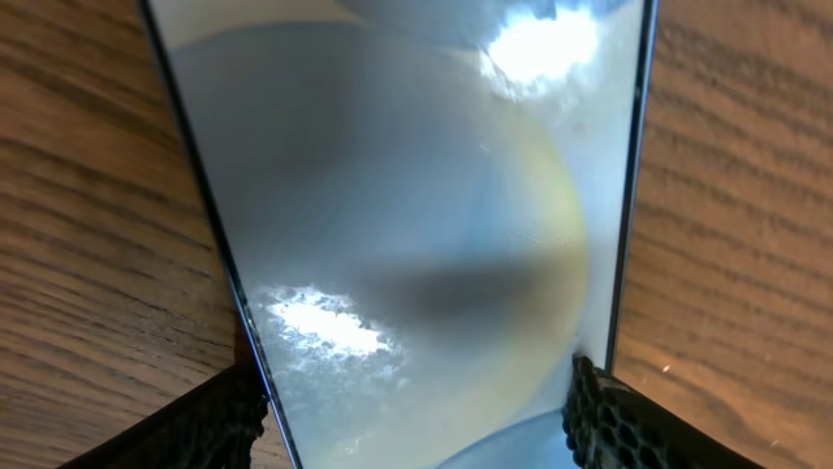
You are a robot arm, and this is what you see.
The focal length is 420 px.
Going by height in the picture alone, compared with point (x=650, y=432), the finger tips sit higher.
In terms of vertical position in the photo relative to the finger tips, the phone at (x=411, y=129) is further up.
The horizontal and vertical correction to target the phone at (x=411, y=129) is 0.0cm to the left and 5.7cm up.
